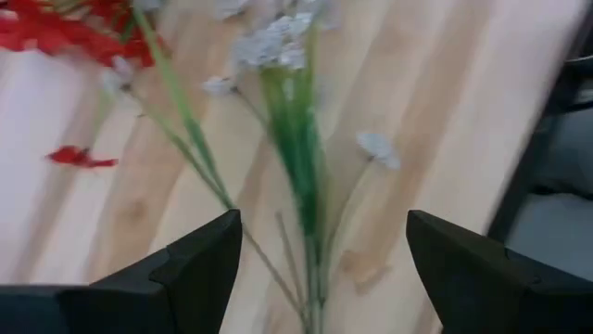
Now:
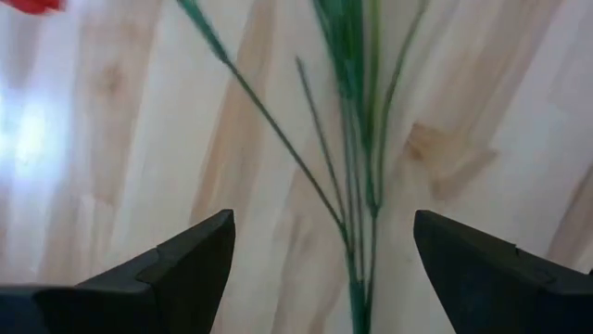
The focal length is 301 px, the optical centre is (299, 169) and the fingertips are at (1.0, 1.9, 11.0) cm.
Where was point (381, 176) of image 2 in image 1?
[326, 281]
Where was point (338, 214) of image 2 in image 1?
[297, 304]
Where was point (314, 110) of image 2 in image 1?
[286, 238]
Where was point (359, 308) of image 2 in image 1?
out of view
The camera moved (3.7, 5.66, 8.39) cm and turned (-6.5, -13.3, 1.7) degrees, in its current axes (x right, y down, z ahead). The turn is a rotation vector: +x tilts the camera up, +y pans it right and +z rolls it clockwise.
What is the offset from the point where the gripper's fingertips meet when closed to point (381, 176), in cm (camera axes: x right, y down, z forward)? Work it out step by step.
In image 1: (326, 281)
Lens distortion: small
Corrected for the turn = (326, 281) rotated by (6.5, 13.3, -1.7) degrees = (400, 246)
Shift in y = 246 − 176 = 70 px
Pixels from centre = 246 − 169 = 77 px
Depth = (focal length × move down − pixels from centre × move ahead) ÷ shift = (301 × 5.66 − 77 × 8.39) ÷ 70 = (1703.66 − 646.03) ÷ 70 = 1057.63 ÷ 70 = 15.1 cm
Right of the camera = (x − centre x) × depth ÷ focal length = (381 − 299) × 15.1 ÷ 301 = 4.1 cm
Down from the camera = (y − centre y) × depth ÷ focal length = (176 − 169) × 15.1 ÷ 301 = 0.4 cm
Offset = (right, down, depth) − fingertips = (4.1, 0.4, 15.1) − (1.0, 1.9, 11.0) = (3.1, -1.5, 4.1) cm
Between the fingers? no
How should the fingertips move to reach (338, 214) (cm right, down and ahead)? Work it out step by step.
In image 1: (297, 304)
Lens distortion: small
Corrected for the turn = (297, 304) rotated by (6.5, 13.3, -1.7) degrees = (370, 267)
Shift in y = 267 − 214 = 53 px
Pixels from centre = 267 − 169 = 98 px
Depth = (focal length × move down − pixels from centre × move ahead) ÷ shift = (301 × 5.66 − 98 × 8.39) ÷ 53 = (1703.66 − 822.22) ÷ 53 = 881.44 ÷ 53 = 16.6 cm
Right of the camera = (x − centre x) × depth ÷ focal length = (338 − 299) × 16.6 ÷ 301 = 2.2 cm
Down from the camera = (y − centre y) × depth ÷ focal length = (214 − 169) × 16.6 ÷ 301 = 2.5 cm
Offset = (right, down, depth) − fingertips = (2.2, 2.5, 16.6) − (1.0, 1.9, 11.0) = (1.2, 0.6, 5.6) cm
Between the fingers? no
